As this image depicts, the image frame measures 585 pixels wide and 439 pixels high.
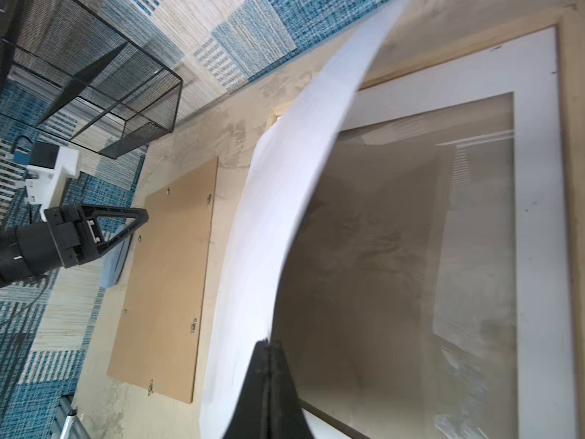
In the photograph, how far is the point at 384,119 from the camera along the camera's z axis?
0.307 metres

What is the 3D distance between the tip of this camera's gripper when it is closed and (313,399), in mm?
211

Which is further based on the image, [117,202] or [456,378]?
[117,202]

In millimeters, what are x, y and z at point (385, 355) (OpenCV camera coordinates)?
(83, 117, 239)

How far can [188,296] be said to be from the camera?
0.423 meters

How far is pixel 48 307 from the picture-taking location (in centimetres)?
60.0

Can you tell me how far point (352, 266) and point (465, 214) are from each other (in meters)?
0.112

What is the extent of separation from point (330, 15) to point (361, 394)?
0.500 meters

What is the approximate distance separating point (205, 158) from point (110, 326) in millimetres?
450

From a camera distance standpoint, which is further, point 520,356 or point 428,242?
point 428,242

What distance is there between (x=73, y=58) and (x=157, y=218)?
39.0 cm

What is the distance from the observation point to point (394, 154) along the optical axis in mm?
290

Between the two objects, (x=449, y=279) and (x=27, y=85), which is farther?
(x=27, y=85)

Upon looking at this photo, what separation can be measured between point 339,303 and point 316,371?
7.1 cm

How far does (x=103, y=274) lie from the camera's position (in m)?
0.598

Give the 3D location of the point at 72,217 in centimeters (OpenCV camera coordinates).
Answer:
(-25.6, -0.2, 26.1)

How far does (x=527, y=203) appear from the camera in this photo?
0.712 ft

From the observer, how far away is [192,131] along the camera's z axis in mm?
609

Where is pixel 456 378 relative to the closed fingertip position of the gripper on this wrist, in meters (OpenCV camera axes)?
(0.138, 0.067, 0.115)

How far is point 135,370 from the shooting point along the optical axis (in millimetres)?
452

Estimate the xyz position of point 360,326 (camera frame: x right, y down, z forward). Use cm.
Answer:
(6.6, 10.0, 25.8)

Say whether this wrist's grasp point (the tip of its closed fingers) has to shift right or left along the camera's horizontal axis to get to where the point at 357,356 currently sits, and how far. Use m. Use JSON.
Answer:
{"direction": "right", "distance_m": 0.072}

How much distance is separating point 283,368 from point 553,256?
0.746 feet

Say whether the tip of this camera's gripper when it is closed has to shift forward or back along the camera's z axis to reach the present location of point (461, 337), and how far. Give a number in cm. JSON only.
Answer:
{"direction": "forward", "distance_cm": 12.0}

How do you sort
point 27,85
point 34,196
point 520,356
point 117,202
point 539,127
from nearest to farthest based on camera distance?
point 520,356
point 539,127
point 34,196
point 27,85
point 117,202

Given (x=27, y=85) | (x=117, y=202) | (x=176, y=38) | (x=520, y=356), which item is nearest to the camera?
(x=520, y=356)

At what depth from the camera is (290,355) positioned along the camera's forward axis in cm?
28.9
